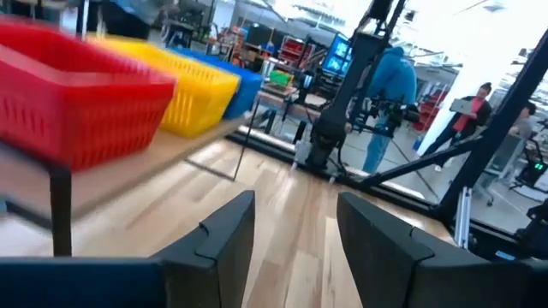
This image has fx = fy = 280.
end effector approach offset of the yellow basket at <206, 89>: 198 millimeters
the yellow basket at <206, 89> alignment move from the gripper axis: left 83 millimeters, then up 23 millimeters
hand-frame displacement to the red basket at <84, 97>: left 123 millimeters, then up 33 millimeters, then forward 67 millimeters
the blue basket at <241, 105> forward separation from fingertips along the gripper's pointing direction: 354 millimeters
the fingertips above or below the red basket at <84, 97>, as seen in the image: below
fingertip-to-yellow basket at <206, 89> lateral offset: left 83 millimeters
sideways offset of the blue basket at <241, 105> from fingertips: left 68 millimeters
